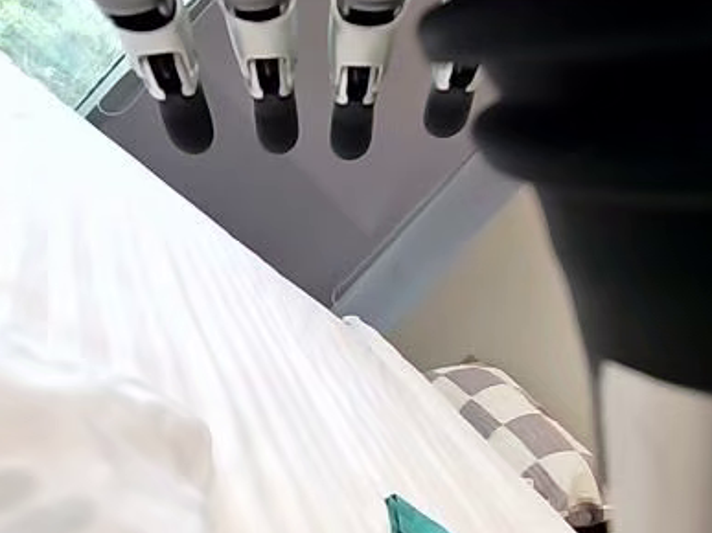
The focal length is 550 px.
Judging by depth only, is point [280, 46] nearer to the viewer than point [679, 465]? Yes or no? no
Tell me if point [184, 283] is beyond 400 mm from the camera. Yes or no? yes
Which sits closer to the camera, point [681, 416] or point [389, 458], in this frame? point [681, 416]
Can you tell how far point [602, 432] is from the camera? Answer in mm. 76 mm
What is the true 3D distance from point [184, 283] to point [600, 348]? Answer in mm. 560 mm
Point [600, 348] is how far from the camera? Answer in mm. 70 mm
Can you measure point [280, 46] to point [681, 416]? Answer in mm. 129 mm
